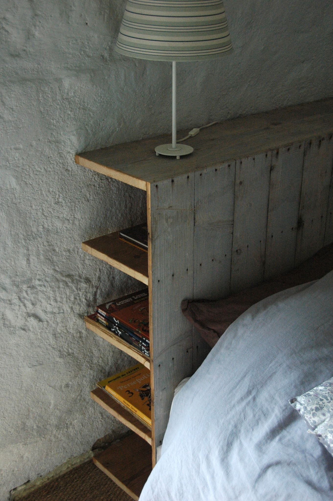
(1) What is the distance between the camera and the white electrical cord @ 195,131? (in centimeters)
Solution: 268.0 centimeters.
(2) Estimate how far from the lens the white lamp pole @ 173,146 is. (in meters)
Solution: 2.488 meters.
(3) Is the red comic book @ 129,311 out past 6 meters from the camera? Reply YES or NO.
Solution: NO.
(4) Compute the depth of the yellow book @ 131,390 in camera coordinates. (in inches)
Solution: 106.5 inches.
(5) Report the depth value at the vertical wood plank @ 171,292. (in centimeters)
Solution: 239.1 centimeters.
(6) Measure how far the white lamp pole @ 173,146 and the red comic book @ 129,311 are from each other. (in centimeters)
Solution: 55.7 centimeters.
